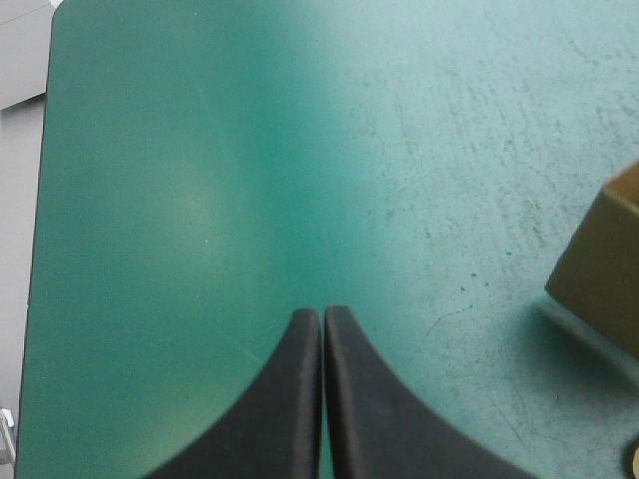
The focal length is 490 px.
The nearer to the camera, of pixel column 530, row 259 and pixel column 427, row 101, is pixel column 530, row 259.
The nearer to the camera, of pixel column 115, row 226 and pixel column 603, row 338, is pixel column 603, row 338.
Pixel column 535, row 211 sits 36.4 centimeters from the camera.
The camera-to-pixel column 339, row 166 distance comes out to 41.3 centimeters.
